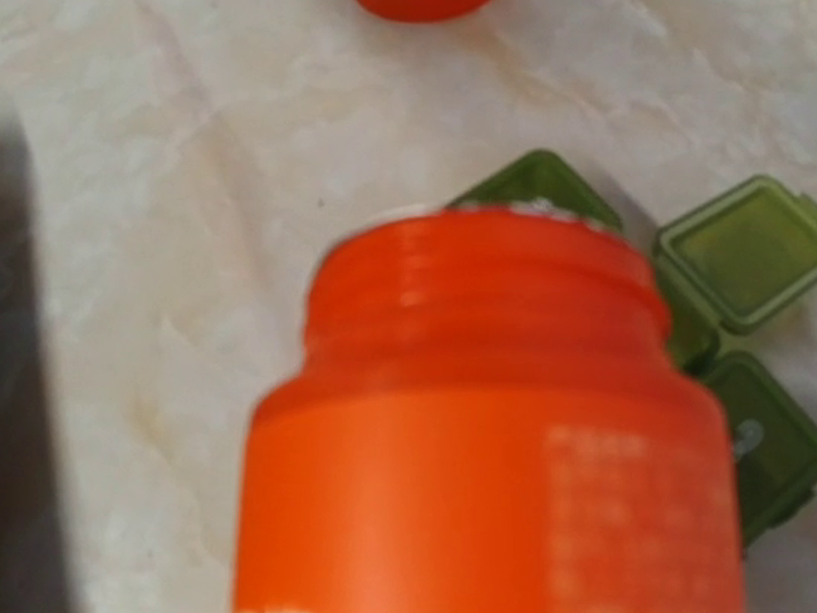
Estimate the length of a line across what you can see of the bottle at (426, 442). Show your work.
Real size ≈ 4.6 cm
Edge pixels: (248, 442), (729, 442)
Apparent size = 729 - 248 = 481 px
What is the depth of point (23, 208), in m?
0.194
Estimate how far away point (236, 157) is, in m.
0.195
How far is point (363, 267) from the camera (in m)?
0.072
